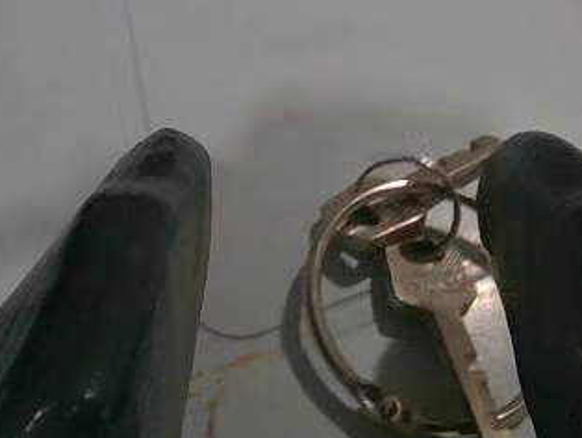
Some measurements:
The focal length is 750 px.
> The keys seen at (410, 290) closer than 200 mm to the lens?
Yes.
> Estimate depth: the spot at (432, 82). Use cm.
Looks like 15.3 cm.
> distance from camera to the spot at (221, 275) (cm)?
Somewhere near 12.3 cm.
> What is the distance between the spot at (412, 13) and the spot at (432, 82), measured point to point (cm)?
Best guess: 2.2 cm.
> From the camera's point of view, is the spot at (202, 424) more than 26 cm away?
No.
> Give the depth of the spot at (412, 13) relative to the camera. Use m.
0.165 m.
